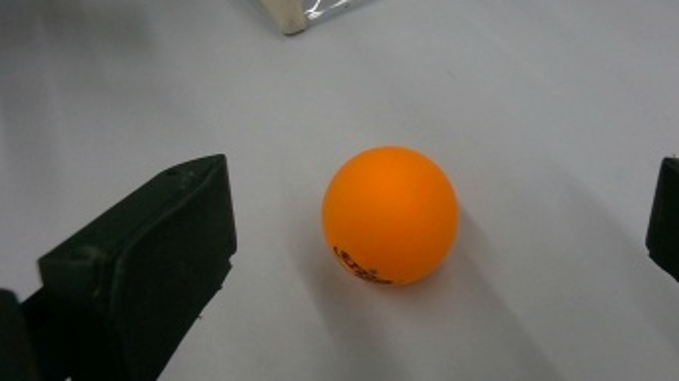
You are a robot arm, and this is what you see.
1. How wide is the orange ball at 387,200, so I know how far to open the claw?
3.7 centimetres
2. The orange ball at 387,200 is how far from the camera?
11.1 centimetres
